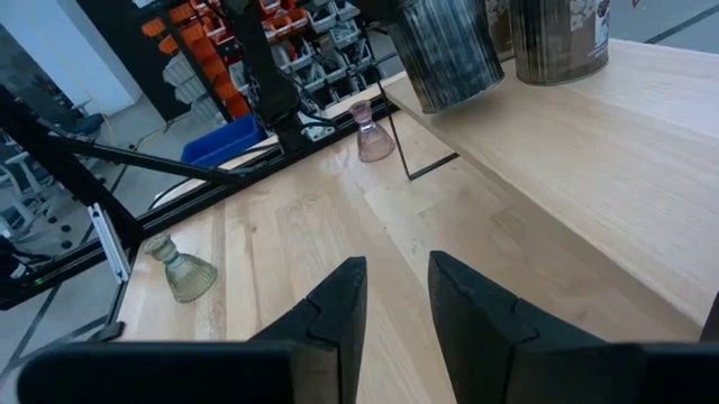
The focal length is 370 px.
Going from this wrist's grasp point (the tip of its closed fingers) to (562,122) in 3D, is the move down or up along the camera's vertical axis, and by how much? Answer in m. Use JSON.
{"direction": "up", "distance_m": 0.082}

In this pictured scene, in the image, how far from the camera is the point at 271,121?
67.7cm

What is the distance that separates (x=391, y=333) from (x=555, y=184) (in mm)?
216

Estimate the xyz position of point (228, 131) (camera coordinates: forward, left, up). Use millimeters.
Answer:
(2576, 943, 521)

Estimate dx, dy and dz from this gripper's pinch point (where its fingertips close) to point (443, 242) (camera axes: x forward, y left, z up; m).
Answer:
(0.320, -0.086, -0.026)

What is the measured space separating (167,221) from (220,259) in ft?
0.734

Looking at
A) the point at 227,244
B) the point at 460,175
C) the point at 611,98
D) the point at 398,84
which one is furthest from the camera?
the point at 227,244

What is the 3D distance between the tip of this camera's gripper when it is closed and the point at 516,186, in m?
0.166

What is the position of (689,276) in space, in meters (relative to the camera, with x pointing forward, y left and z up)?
(0.160, -0.146, -0.032)

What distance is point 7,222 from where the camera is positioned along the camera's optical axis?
3.191 metres

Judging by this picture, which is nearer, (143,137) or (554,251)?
(554,251)

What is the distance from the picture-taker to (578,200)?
0.215 meters

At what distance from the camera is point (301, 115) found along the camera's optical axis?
76.6cm

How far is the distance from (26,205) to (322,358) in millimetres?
4669

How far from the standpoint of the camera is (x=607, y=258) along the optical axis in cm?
18.3

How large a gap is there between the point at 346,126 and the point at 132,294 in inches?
19.13

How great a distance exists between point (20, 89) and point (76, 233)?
1.904 m

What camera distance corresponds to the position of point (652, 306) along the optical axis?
164 millimetres

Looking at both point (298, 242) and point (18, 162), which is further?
point (18, 162)

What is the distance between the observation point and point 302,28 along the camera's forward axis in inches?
92.23

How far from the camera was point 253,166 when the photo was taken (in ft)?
2.429

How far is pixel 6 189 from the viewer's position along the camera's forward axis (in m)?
3.472

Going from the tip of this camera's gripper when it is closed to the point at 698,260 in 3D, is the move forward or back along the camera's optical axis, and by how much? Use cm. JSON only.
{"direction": "forward", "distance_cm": 5.5}

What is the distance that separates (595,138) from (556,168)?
3.9cm

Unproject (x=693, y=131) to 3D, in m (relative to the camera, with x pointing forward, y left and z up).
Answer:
(0.222, -0.205, 0.045)

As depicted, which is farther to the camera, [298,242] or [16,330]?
[16,330]

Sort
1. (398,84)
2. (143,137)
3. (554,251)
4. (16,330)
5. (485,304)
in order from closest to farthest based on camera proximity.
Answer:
1. (485,304)
2. (554,251)
3. (398,84)
4. (16,330)
5. (143,137)
